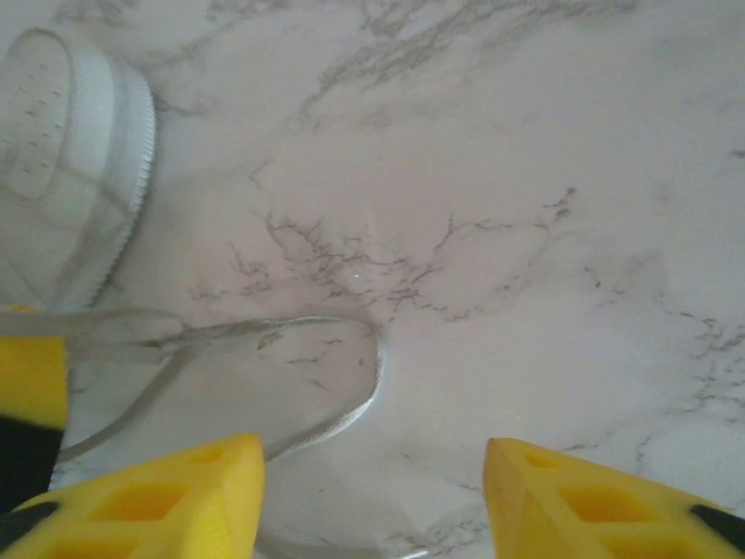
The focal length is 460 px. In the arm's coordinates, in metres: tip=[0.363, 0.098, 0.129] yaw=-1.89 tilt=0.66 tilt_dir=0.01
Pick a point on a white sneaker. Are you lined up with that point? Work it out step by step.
White sneaker: at (76, 107)
Going straight down, the gripper lands at: (440, 411)
Offset right in the picture ~ -0.162 m
Offset up in the picture ~ 0.140 m
Picture right, in the arm's axes = (cos(yaw), sin(yaw)) = (cos(-1.89), sin(-1.89)) = (-0.314, -0.949)
Picture up, in the arm's axes = (-sin(yaw), cos(yaw)) = (0.949, -0.314)
Move = offset right * picture right + offset up * picture up = -0.162 * (-0.314, -0.949) + 0.140 * (0.949, -0.314) = (0.184, 0.110) m
New position = tip + move = (0.363, 0.098) + (0.184, 0.110) = (0.547, 0.208) m
Length of the move = sqrt(0.184**2 + 0.110**2) = 0.214 m
Lined up (within 0.02 m)? 0.214 >= 0.02, so no
